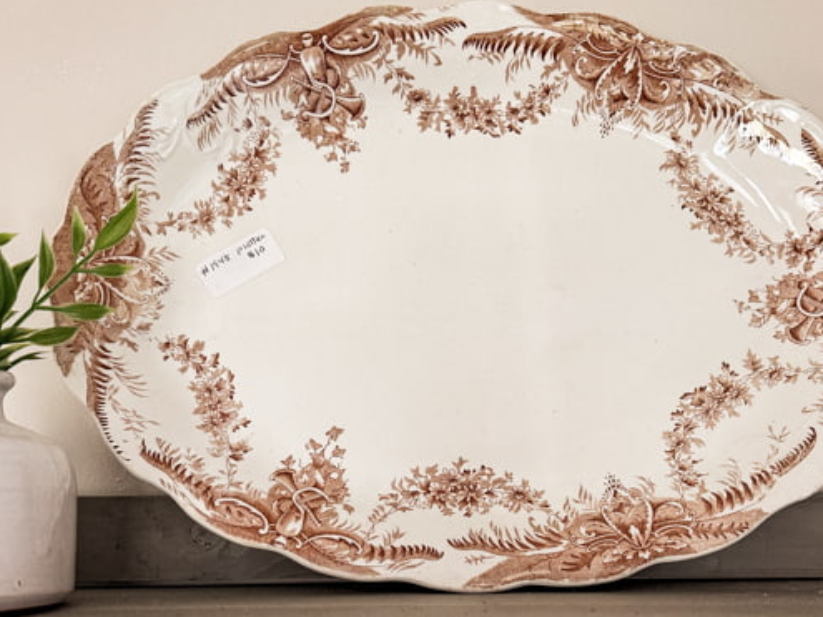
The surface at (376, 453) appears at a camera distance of 0.610 meters.
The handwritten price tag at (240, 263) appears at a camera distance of 0.619 meters.
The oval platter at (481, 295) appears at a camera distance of 0.624 meters.
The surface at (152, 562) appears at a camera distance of 0.638 meters.
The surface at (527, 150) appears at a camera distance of 0.624 meters.
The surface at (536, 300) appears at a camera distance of 0.624 meters.
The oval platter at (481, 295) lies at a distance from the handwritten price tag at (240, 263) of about 0.111 meters.
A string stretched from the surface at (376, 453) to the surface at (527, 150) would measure 0.156 meters.
